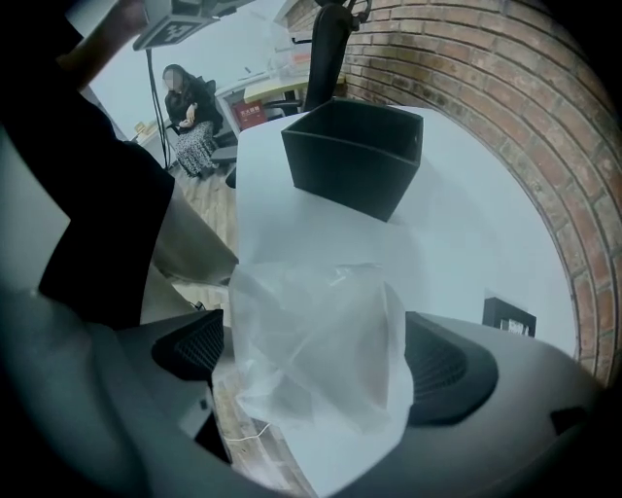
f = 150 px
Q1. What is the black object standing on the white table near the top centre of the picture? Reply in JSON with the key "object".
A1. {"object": "open-topped bin"}

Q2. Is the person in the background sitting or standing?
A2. Sitting

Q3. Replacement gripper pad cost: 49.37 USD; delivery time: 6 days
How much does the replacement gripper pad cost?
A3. 49.37 USD

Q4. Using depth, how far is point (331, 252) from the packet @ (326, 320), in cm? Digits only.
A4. 6.2

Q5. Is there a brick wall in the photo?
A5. Yes, there is

